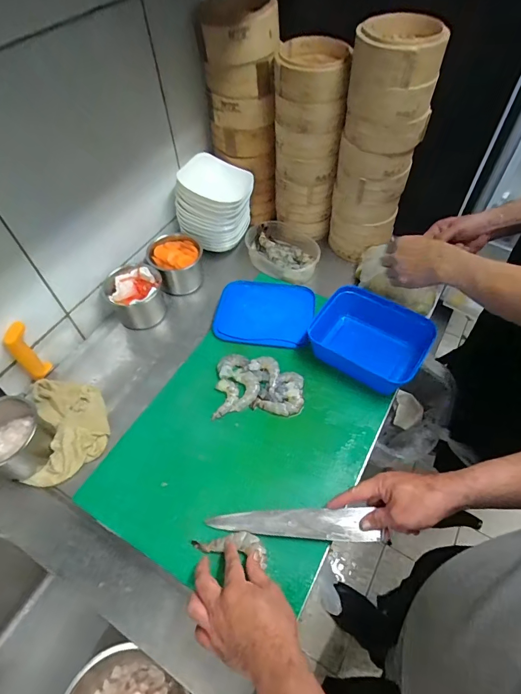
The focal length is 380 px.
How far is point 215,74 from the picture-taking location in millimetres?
771

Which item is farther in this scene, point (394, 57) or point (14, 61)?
point (14, 61)

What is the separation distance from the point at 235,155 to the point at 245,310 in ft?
1.238

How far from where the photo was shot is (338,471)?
62.9 cm

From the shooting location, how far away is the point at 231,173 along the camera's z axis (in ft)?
2.892

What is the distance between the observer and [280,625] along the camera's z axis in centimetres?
43.1

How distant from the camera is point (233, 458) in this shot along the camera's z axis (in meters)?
0.642

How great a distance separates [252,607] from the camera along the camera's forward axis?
442 millimetres

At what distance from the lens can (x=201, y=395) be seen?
715 millimetres

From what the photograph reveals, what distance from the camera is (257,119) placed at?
810 mm

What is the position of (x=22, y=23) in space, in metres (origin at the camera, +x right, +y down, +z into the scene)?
(-0.430, -0.586, 0.694)

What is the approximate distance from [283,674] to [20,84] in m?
1.039

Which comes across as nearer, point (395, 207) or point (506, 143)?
point (395, 207)

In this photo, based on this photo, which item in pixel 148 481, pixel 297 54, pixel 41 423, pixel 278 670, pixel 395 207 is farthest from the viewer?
pixel 395 207

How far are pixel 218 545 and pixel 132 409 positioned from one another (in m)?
0.307

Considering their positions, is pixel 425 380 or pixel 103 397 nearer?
pixel 103 397

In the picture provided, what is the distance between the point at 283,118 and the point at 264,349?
1.555 ft

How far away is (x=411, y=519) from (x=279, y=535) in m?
0.188

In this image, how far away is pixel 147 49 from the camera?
0.704 metres

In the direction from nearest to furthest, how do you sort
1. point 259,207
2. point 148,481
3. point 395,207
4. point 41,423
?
point 148,481, point 41,423, point 395,207, point 259,207

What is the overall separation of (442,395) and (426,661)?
88.7cm

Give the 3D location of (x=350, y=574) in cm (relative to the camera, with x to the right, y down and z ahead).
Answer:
(32.4, 81.8, 137.7)

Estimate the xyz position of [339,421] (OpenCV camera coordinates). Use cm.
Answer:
(13.9, 13.0, 67.6)
